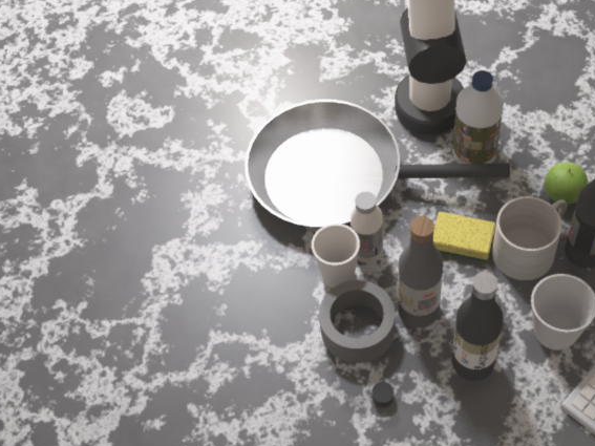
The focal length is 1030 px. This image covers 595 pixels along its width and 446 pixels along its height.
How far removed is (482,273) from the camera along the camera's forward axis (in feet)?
4.151

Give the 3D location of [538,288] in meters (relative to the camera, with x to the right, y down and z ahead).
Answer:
(0.332, 0.089, 1.417)

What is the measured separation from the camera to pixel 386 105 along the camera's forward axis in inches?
67.14

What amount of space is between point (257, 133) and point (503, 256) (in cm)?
43.4

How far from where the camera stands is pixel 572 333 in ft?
4.529

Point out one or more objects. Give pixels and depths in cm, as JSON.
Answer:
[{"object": "pan", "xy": [334, 163], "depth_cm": 164.7}, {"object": "cup", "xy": [561, 310], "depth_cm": 147.4}, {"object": "bottle", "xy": [477, 121], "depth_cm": 151.9}]

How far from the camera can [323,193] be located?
1618mm

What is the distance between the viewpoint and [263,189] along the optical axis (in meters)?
1.621

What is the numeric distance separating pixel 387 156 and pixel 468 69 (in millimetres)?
238

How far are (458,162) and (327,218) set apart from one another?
0.753 feet

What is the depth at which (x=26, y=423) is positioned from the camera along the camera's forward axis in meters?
1.459

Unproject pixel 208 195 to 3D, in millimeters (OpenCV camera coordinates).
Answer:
(-141, -43, 1638)

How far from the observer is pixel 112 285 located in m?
1.565

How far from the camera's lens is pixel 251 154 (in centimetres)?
162.5
